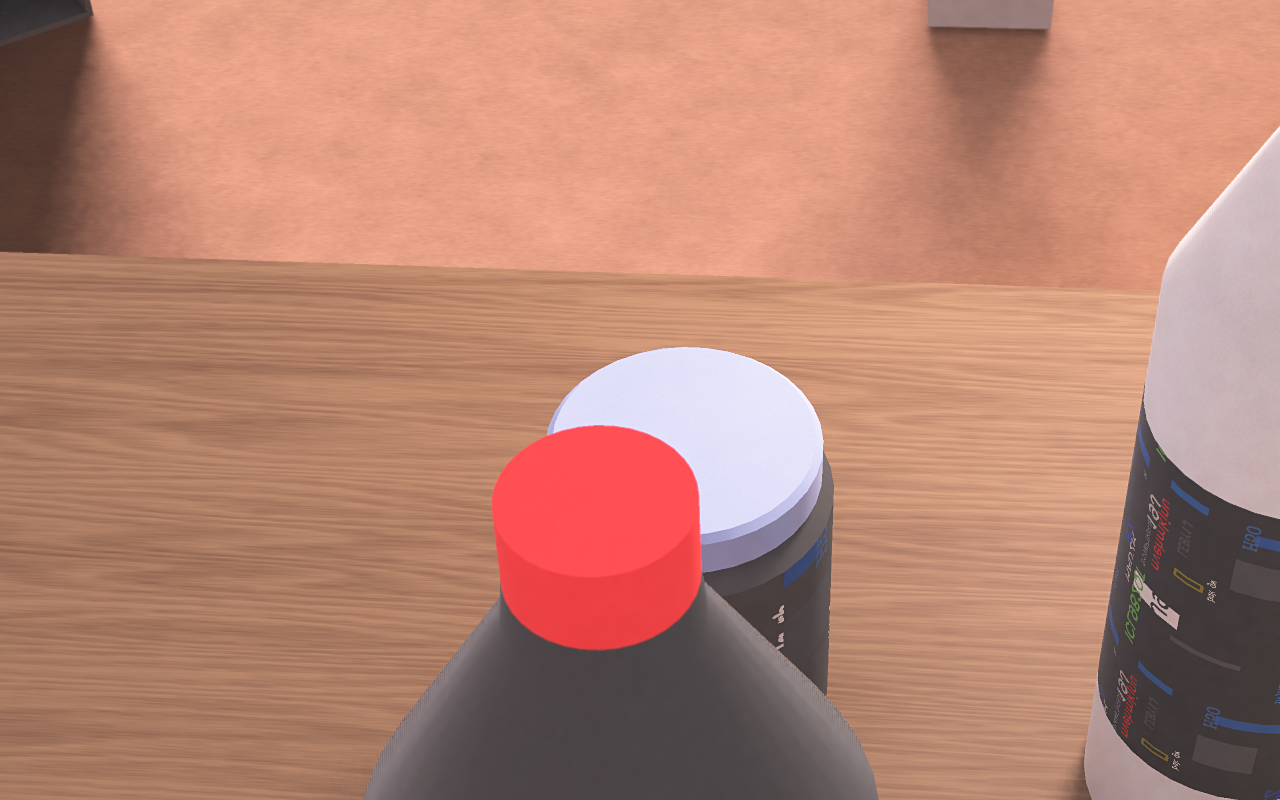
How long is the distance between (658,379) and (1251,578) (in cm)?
17.3

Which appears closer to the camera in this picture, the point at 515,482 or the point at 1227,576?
the point at 515,482

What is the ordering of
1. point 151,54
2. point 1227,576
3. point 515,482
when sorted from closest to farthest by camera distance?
point 515,482 → point 1227,576 → point 151,54

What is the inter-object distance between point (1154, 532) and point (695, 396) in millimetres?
133

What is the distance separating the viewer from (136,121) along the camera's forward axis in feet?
7.403

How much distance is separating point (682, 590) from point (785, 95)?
1.952 metres

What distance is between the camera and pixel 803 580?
2.031 feet

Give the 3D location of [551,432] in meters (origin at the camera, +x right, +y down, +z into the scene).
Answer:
(-0.024, 0.009, 0.622)

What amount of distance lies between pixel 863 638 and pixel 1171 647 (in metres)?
0.140

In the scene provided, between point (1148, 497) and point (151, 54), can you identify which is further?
point (151, 54)

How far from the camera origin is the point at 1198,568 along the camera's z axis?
0.559m

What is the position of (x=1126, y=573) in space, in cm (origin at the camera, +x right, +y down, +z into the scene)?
(12.7, 4.5, 59.4)

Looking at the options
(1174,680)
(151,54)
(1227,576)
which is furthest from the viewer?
(151,54)

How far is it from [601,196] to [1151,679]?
5.179 ft

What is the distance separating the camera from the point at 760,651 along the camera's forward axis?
1.178ft

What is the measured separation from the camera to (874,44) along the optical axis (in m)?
2.303

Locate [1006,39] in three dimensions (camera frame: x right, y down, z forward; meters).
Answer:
(0.372, -0.366, 2.300)

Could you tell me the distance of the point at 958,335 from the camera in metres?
0.803

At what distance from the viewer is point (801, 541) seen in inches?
24.13

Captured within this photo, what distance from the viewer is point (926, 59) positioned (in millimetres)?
2281

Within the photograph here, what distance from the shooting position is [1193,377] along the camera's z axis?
0.527 meters

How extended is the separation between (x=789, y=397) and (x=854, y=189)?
1.532m
